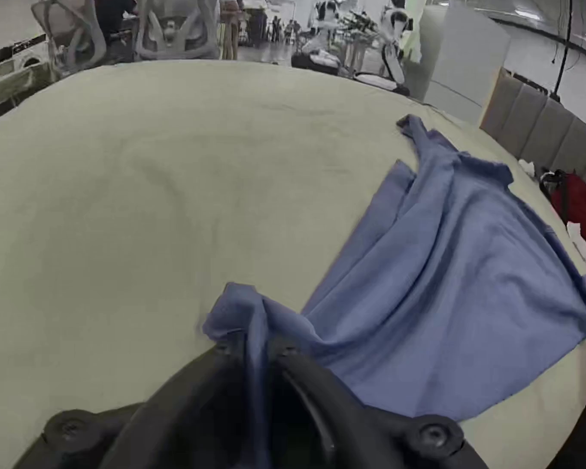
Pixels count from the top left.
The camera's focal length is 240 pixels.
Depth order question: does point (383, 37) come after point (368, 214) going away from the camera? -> Yes
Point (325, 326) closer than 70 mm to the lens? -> No
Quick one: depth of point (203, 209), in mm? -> 175 mm
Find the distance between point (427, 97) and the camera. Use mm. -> 2530 mm
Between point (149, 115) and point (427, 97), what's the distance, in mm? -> 3355 mm
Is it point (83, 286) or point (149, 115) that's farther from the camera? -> Point (149, 115)
